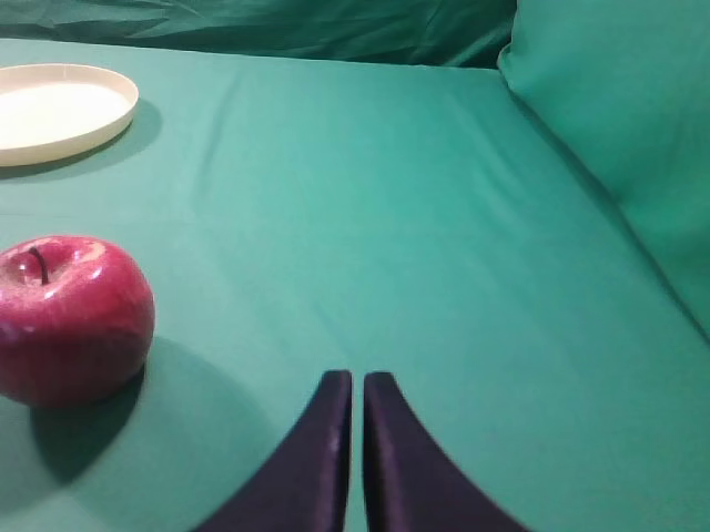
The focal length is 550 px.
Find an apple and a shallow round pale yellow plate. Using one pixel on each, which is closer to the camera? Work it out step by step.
Apple: pixel (78, 310), depth: about 22.4 cm
Shallow round pale yellow plate: pixel (60, 110), depth: about 48.7 cm
Comparison: 22.4 < 48.7
Closer to the camera: apple
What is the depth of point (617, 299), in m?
0.300
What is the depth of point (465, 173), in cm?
39.3
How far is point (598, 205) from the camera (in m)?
0.360
